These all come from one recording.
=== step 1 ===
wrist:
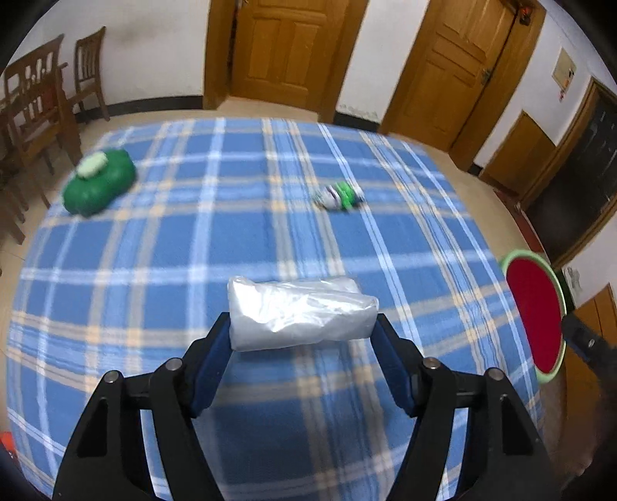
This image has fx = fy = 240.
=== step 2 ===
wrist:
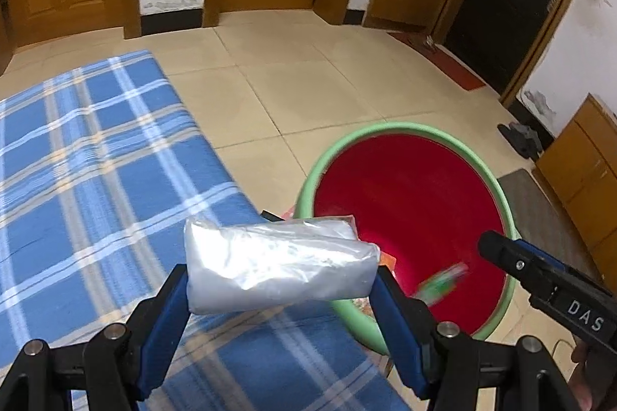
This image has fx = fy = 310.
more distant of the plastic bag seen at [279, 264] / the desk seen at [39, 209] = desk
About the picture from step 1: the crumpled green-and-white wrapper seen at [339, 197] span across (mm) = 28
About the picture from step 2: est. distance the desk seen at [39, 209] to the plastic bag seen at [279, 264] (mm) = 196
